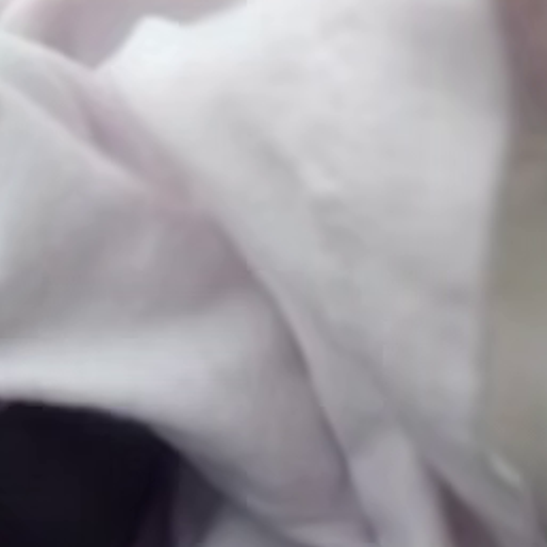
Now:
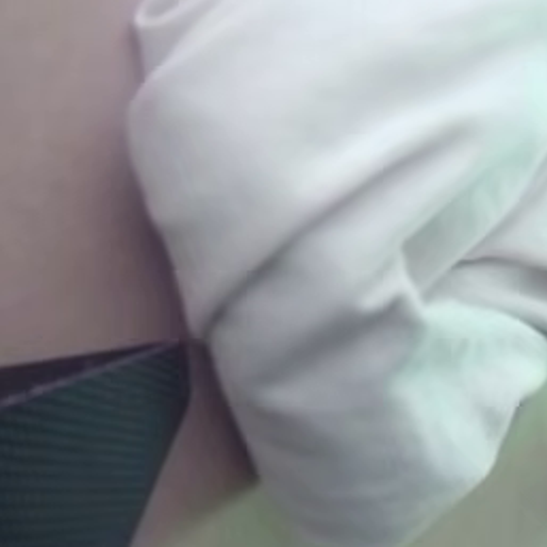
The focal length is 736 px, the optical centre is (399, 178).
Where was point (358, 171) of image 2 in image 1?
out of view
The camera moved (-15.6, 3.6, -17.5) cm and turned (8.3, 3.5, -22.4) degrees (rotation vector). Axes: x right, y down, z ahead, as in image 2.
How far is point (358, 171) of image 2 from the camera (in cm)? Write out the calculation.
In image 1: out of view, so can't triangulate
Depth by eye ≈ 11.8 cm
